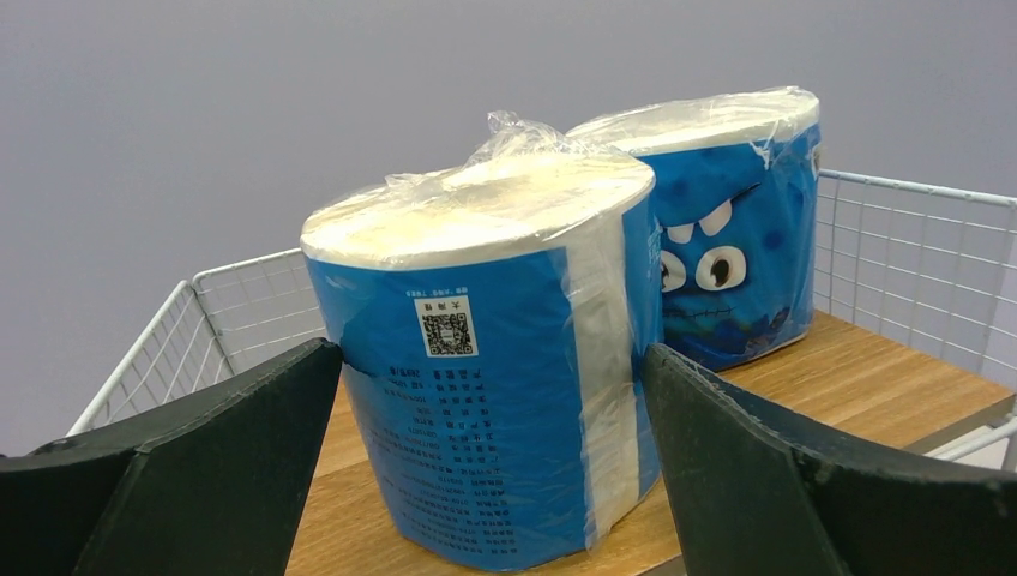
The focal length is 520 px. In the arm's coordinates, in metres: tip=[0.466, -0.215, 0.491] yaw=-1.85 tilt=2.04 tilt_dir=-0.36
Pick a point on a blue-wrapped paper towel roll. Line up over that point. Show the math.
Blue-wrapped paper towel roll: pixel (485, 263)
Spot straight below the gripper: (487, 353)
Offset right in the picture ≈ 0.007 m
Offset up in the picture ≈ -0.027 m, after correcting for the viewing angle (in raw pixels, the point is above the landing spot)
Picture right, in the arm's axes = (cos(yaw), sin(yaw)) = (cos(-1.85), sin(-1.85)) = (-0.276, -0.961)
Picture up, in the arm's axes = (-sin(yaw), cos(yaw)) = (0.961, -0.276)
Move = offset right × picture right + offset up × picture up = 0.007 × (-0.276, -0.961) + (-0.027) × (0.961, -0.276) = (-0.028, 0.001) m
Goal = tip + move = (0.466, -0.215) + (-0.028, 0.001) = (0.438, -0.214) m
Length of the move = √((-0.028)² + 0.001²) = 0.028 m
Already lined up (within 0.02 m)? 0.028 ≥ 0.02, so no
